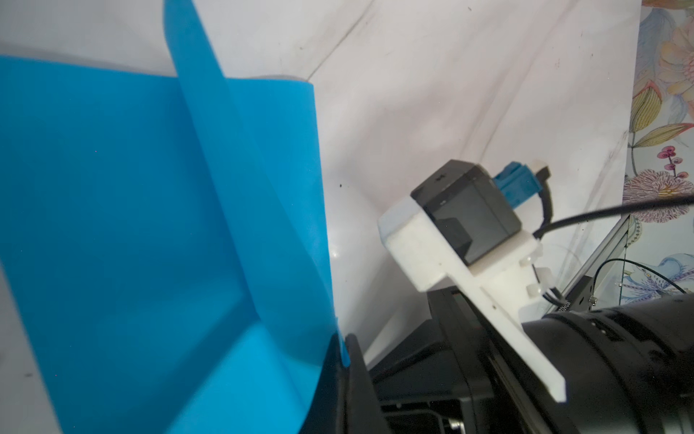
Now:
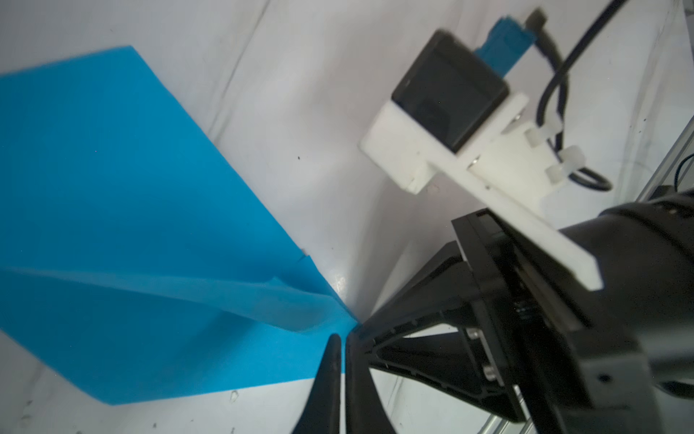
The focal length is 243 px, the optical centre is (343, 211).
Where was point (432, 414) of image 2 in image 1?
out of view
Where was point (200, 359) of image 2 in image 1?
[188, 380]
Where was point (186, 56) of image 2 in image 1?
[263, 50]
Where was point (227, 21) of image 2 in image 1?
[312, 30]
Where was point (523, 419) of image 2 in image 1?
out of view
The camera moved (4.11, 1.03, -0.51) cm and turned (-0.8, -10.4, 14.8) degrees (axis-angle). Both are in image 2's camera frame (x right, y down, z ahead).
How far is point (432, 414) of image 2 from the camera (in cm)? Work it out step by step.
Same point in image 1: out of view, so can't triangulate
Depth ≈ 17.3 cm
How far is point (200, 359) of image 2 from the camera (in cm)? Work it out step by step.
Same point in image 1: (188, 380)
Lens distortion: small, but non-square pixels can throw off triangulation
Depth ≈ 11.5 cm
